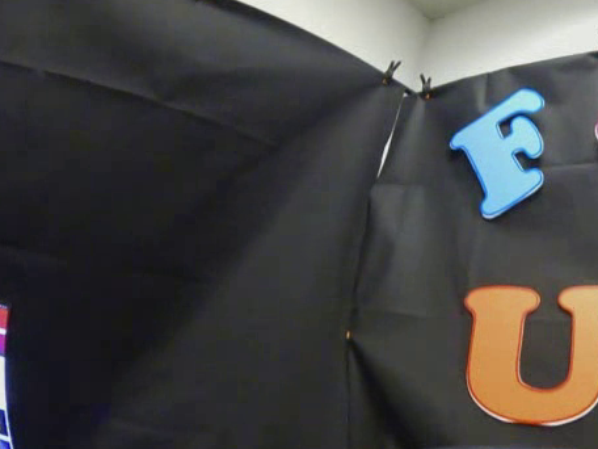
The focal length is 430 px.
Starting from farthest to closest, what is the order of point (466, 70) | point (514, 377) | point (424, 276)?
point (466, 70)
point (424, 276)
point (514, 377)

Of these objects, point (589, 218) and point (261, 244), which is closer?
point (589, 218)

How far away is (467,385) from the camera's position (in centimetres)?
70.3

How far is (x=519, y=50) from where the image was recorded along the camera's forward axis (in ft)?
3.899

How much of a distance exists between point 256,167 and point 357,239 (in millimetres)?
328

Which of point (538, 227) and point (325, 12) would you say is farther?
point (325, 12)

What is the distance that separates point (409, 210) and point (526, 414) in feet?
1.969

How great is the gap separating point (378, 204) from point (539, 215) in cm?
42.9

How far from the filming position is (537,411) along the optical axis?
0.577 metres

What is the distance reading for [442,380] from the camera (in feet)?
2.411

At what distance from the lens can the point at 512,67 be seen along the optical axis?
99.4 cm

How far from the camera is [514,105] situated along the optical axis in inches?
36.02

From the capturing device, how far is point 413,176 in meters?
1.061

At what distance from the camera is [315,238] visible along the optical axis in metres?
0.997

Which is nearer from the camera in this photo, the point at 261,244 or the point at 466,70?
the point at 261,244

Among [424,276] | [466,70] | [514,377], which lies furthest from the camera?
[466,70]

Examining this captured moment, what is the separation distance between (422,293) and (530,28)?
1.163 metres

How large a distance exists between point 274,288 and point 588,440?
721 millimetres

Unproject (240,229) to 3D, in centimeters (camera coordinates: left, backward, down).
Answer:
(13.1, -92.9, 0.7)

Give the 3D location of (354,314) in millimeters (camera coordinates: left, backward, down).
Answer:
(-128, -962, 238)

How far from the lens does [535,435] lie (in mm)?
561

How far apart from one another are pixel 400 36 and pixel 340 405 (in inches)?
63.12

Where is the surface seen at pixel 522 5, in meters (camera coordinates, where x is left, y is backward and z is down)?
(-0.722, -1.307, -1.037)
